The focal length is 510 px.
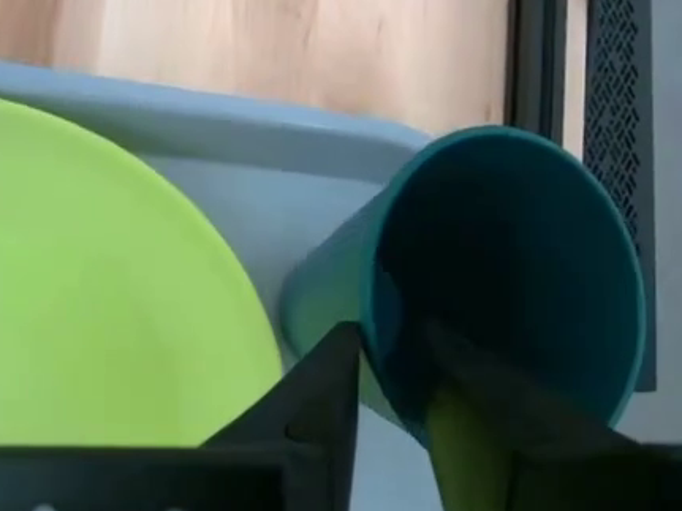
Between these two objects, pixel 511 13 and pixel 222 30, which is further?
pixel 511 13

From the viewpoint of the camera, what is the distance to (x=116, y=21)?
0.208 meters

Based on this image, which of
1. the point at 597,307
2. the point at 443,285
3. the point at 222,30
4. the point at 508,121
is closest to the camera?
the point at 597,307

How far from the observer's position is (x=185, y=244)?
19.4cm

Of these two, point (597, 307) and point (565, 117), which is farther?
point (565, 117)

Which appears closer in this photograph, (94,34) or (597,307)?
(597,307)

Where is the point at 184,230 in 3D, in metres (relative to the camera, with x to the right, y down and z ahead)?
(-0.059, -0.010, 0.193)

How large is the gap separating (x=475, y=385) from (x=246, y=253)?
0.155m

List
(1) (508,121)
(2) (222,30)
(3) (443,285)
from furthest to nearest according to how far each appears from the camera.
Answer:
(1) (508,121) > (2) (222,30) > (3) (443,285)

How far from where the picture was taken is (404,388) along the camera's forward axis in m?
0.102

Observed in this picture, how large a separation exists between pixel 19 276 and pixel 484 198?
0.560 ft

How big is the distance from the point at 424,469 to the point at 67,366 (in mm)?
156

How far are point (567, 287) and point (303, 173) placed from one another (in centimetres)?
12.5

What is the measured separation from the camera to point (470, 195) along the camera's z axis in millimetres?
145

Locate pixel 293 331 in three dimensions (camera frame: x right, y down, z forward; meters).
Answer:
(-0.018, 0.029, 0.194)

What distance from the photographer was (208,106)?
7.60 inches

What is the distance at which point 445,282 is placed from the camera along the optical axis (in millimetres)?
180

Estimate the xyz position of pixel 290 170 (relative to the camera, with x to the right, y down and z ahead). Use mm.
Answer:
(-22, -37, 222)

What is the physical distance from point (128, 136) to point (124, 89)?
20 millimetres

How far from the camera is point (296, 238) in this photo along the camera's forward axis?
22.2cm

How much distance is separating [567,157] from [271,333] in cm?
12.3

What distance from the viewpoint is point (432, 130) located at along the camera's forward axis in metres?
0.245

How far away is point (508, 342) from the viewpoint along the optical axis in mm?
151
